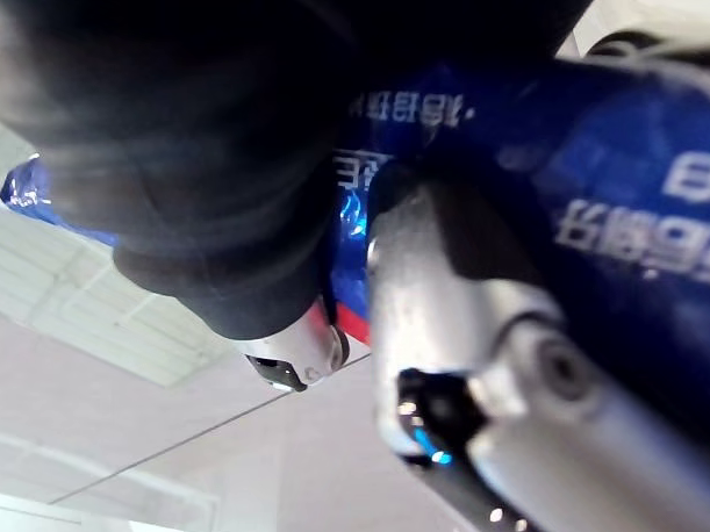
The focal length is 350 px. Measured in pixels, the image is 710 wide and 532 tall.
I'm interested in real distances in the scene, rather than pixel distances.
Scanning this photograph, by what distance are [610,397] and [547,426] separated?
0.012m

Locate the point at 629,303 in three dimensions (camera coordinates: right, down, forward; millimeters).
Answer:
(59, 8, 77)

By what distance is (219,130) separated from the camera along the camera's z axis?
8.4 cm

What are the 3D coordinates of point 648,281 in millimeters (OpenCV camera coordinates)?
(60, 3, 73)

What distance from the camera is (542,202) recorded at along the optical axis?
2.90 inches

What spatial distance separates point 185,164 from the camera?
8.7cm

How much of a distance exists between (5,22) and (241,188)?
0.052 m

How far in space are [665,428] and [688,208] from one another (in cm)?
4.1

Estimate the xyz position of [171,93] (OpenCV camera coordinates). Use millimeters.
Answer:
(-38, -36, 74)

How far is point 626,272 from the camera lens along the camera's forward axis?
7.6 centimetres

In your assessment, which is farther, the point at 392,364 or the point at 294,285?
the point at 294,285

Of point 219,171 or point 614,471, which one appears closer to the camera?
point 614,471

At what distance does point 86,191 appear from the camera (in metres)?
0.074

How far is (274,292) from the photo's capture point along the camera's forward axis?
90 millimetres

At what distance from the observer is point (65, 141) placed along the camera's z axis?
0.215 feet

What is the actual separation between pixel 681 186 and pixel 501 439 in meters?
0.060

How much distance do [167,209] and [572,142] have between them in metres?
0.096

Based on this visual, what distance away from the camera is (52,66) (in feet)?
0.215

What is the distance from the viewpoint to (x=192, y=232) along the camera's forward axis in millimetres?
96

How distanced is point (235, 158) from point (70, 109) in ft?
0.112
